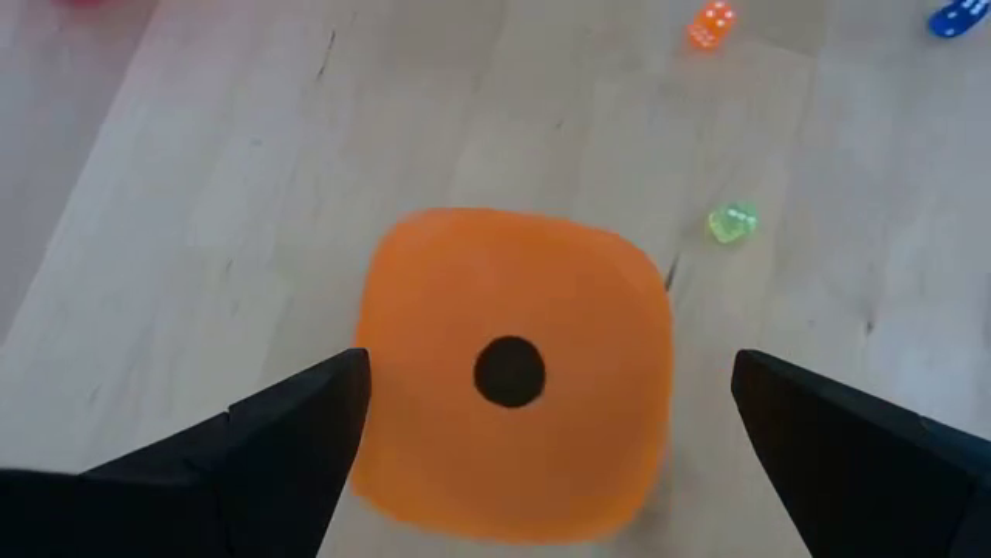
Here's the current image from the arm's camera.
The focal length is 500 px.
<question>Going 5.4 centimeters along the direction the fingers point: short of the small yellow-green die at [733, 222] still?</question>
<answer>Yes.</answer>
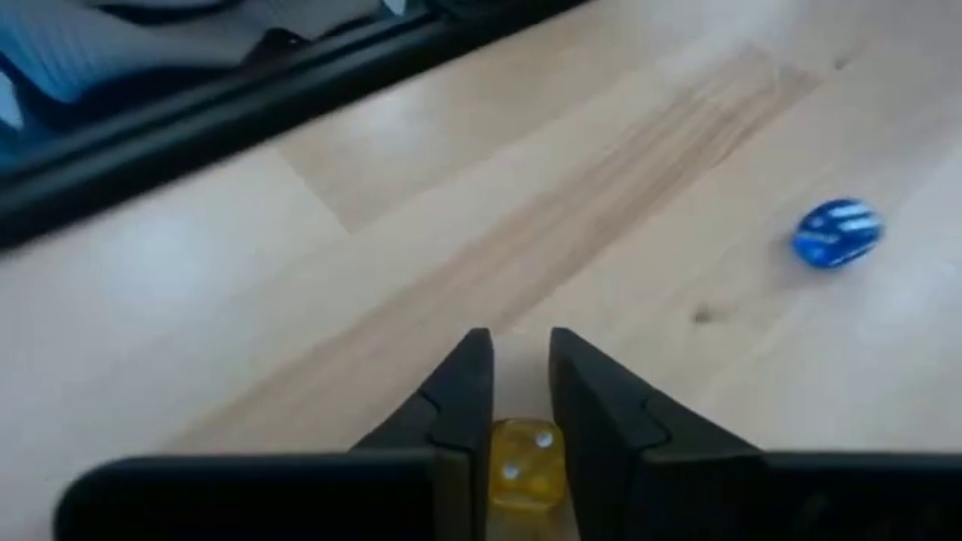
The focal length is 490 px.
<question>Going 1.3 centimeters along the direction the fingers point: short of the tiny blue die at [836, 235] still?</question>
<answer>Yes.</answer>
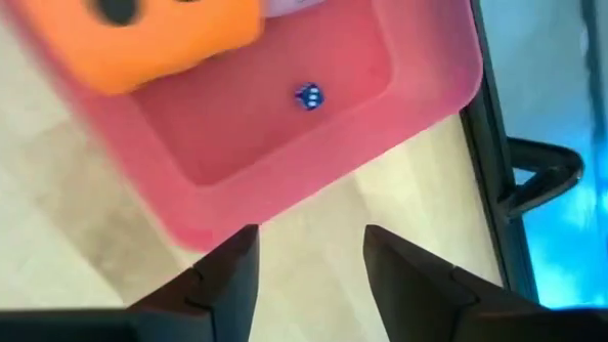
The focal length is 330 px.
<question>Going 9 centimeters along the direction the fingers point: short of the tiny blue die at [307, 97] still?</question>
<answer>Yes.</answer>
